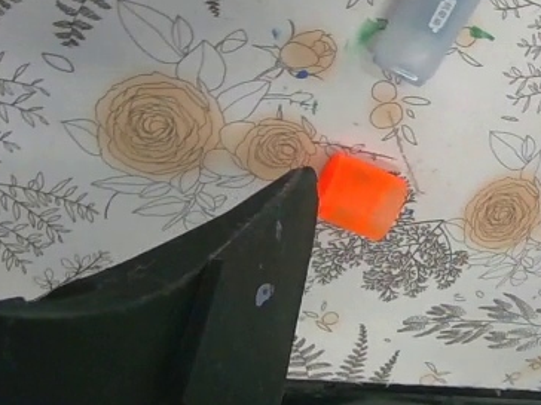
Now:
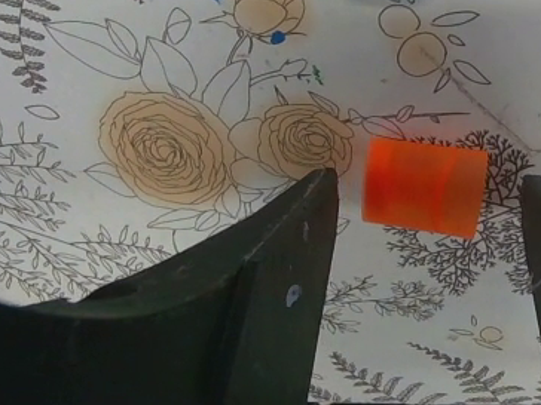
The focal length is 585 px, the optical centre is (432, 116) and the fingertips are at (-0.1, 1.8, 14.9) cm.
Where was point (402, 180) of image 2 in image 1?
[348, 191]
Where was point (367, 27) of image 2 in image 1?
[364, 88]
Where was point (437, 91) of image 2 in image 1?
[384, 140]
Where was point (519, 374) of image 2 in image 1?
[335, 353]
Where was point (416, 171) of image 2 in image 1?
[360, 187]
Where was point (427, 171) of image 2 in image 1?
[368, 188]
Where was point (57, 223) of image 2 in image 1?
out of view
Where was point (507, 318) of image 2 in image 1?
[349, 307]
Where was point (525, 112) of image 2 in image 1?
[427, 166]
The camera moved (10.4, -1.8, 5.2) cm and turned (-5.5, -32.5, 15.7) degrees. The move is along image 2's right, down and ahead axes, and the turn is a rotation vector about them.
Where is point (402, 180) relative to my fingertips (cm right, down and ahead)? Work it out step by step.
In image 1: (348, 191)
Lens distortion: small
Corrected for the turn = (348, 191) rotated by (5.5, 32.5, -15.7) degrees = (710, 110)
Shift in x = 710 - 402 = 308 px
Pixels from centre = 710 - 432 = 278 px
Depth = (focal length · move right - pixels from centre · move ahead) / shift = (585 · 10.4 - 278 · 5.2) / 308 = (6084 - 1445.6) / 308 = 4638.4 / 308 = 15.1 cm
Right of the camera = (x - centre x) · depth / focal length = (402 - 432) · 15.1 / 585 = -0.8 cm
Down from the camera = (y - centre y) · depth / focal length = (180 - 116) · 15.1 / 585 = 1.7 cm
Offset = (right, down, depth) - fingertips = (-0.8, 1.7, 15.1) - (-0.1, 1.8, 14.9) = (-0.7, -0.1, 0.2) cm
Would closing now pinch that exact spot? yes
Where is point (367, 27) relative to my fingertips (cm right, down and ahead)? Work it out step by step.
In image 1: (364, 88)
Lens distortion: small
Corrected for the turn = (364, 88) rotated by (5.5, 32.5, -15.7) degrees = (697, -3)
Shift in x = 697 - 367 = 330 px
Pixels from centre = 697 - 432 = 265 px
Depth = (focal length · move right - pixels from centre · move ahead) / shift = (585 · 10.4 - 265 · 5.2) / 330 = (6084 - 1378) / 330 = 4706 / 330 = 14.3 cm
Right of the camera = (x - centre x) · depth / focal length = (367 - 432) · 14.3 / 585 = -1.6 cm
Down from the camera = (y - centre y) · depth / focal length = (27 - 116) · 14.3 / 585 = -2.2 cm
Offset = (right, down, depth) - fingertips = (-1.6, -2.2, 14.3) - (-0.1, 1.8, 14.9) = (-1.5, -4.0, -0.6) cm
Would closing now pinch that exact spot? no
